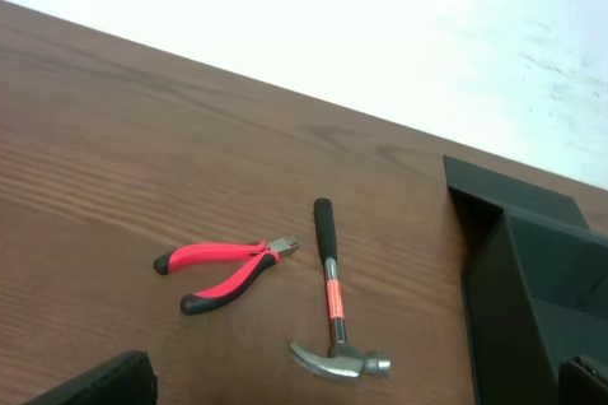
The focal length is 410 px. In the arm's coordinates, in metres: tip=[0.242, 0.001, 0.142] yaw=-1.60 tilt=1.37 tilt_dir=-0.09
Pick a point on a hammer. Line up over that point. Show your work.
Hammer: pixel (347, 363)
Going straight down, the gripper lands: below the picture
Gap right in the picture ≈ 0.038 m
Gap up in the picture ≈ 0.102 m
Picture right, in the arm's axes = (cos(yaw), sin(yaw)) = (cos(-1.60), sin(-1.60)) = (-0.029, -1.000)
Picture up, in the arm's axes = (-sin(yaw), cos(yaw)) = (1.000, -0.029)
Move = gap right × picture right + gap up × picture up = 0.038 × (-0.029, -1.000) + 0.102 × (1.000, -0.029) = (0.101, -0.041) m
New position = tip + move = (0.242, 0.001) + (0.101, -0.041) = (0.343, -0.040) m
Distance to move = √(0.101² + (-0.041)²) = 0.109 m
Lined up to begin with (within 0.02 m)? 0.109 ≥ 0.02, so no
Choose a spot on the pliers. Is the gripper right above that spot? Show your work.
Pliers: pixel (204, 301)
Going straight down, the gripper lands: below the picture
Gap right in the picture ≈ -0.061 m
Gap up in the picture ≈ 0.129 m
Picture right, in the arm's axes = (cos(yaw), sin(yaw)) = (cos(-1.60), sin(-1.60)) = (-0.029, -1.000)
Picture up, in the arm's axes = (-sin(yaw), cos(yaw)) = (1.000, -0.029)
Move = gap right × picture right + gap up × picture up = -0.061 × (-0.029, -1.000) + 0.129 × (1.000, -0.029) = (0.131, 0.057) m
New position = tip + move = (0.242, 0.001) + (0.131, 0.057) = (0.373, 0.058) m
Distance to move = √(0.131² + 0.057²) = 0.143 m
Lined up (within 0.02 m)? 0.143 ≥ 0.02, so no
